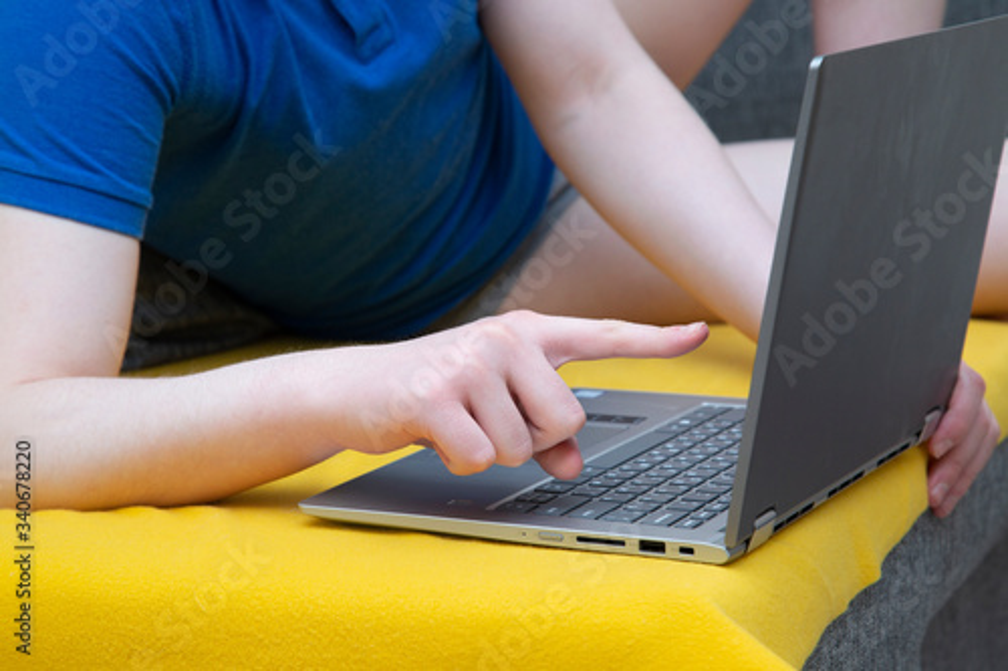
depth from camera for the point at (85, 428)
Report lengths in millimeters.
1008 millimeters
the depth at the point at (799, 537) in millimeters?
968 millimeters
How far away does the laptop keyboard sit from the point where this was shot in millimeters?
996 millimeters
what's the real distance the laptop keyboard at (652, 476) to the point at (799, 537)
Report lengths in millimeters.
81 millimeters
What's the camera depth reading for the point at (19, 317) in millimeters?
1025 millimeters
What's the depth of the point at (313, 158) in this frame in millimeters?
1282 millimeters
